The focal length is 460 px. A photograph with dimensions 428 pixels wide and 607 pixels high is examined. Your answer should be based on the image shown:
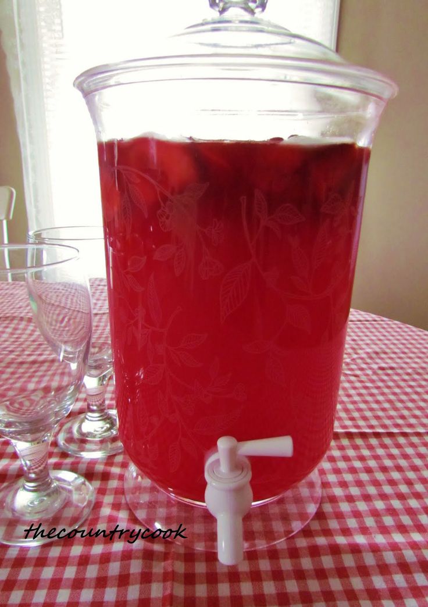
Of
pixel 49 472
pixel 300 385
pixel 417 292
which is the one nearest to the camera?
pixel 300 385

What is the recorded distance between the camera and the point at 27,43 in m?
2.09

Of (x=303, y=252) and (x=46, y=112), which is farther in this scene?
(x=46, y=112)

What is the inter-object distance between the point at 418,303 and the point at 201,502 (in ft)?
5.93

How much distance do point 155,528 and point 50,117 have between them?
7.18ft

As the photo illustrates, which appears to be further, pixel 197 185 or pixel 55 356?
pixel 55 356

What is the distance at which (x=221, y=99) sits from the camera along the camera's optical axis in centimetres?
38

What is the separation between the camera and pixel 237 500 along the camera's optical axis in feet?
1.22

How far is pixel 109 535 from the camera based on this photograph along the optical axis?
1.51ft

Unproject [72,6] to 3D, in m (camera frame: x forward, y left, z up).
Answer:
(2.09, 0.64, 1.34)

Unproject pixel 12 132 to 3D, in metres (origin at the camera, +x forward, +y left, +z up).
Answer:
(2.20, 0.96, 0.81)

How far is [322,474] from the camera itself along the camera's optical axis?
0.57 meters

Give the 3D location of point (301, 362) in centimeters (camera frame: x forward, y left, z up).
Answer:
(42, -8, -5)

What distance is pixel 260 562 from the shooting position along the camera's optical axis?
433 mm

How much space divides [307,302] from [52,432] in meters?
0.30

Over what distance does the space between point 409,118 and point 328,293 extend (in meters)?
1.86

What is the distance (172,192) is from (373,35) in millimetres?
2184

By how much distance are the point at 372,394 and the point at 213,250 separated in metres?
0.51

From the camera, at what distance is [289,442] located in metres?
0.39

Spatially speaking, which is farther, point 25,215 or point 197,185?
point 25,215

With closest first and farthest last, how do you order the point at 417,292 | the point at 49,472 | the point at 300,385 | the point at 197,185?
the point at 197,185, the point at 300,385, the point at 49,472, the point at 417,292

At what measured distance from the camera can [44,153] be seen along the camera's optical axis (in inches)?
88.1

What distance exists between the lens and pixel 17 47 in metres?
2.07
